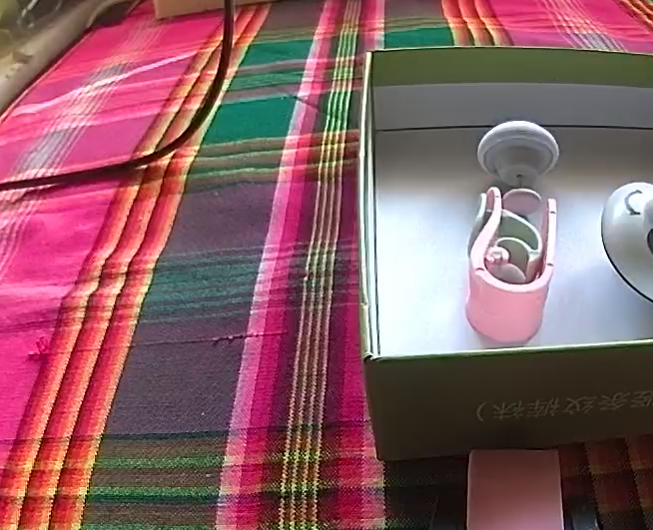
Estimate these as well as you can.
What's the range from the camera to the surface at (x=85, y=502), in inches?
5.4 in

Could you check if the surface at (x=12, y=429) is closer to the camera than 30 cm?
yes

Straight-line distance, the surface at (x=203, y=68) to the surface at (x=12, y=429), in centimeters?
21.6 cm

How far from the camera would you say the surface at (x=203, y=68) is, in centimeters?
31.6 cm

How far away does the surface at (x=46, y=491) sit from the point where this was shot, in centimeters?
14.2 cm

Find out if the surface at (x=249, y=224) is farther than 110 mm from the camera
yes

